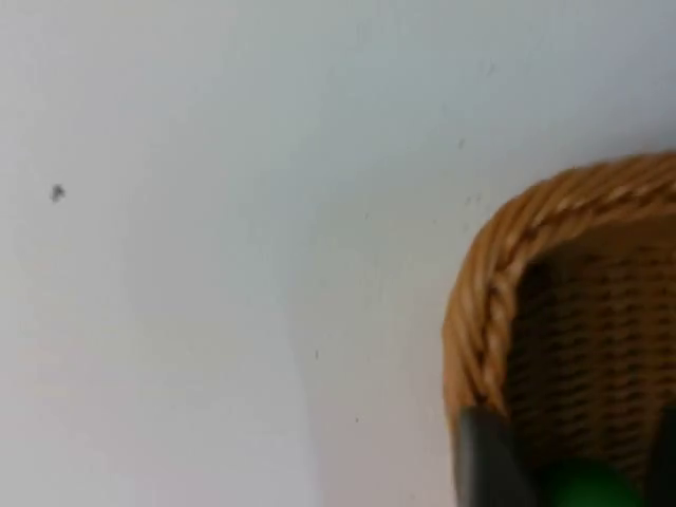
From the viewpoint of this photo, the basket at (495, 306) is 19 centimeters away.
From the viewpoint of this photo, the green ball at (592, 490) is 23 centimeters away.
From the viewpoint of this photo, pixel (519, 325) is 23 centimeters away.
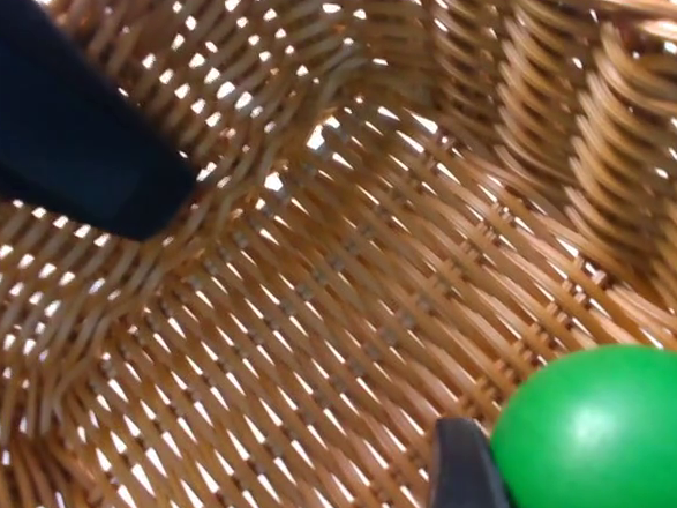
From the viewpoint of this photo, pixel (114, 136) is 15 centimeters away.
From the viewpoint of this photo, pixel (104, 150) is 15 centimeters away.
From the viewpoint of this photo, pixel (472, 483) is 9 centimeters away.
